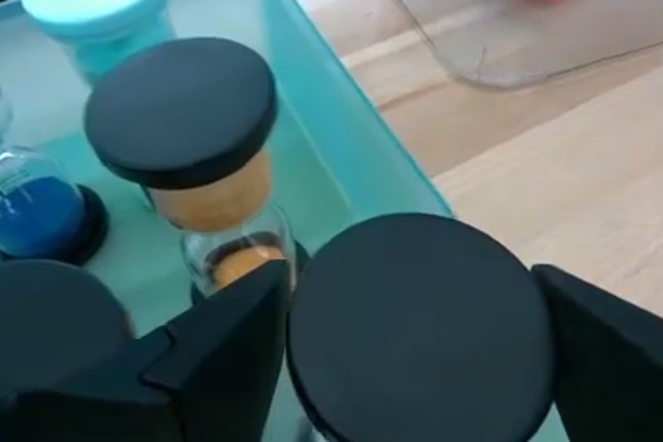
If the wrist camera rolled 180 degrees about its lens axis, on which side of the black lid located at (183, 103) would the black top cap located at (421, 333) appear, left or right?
Left
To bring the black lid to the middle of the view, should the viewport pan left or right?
Left
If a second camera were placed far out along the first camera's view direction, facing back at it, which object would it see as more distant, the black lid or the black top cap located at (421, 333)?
The black top cap
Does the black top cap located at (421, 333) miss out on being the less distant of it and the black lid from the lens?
No
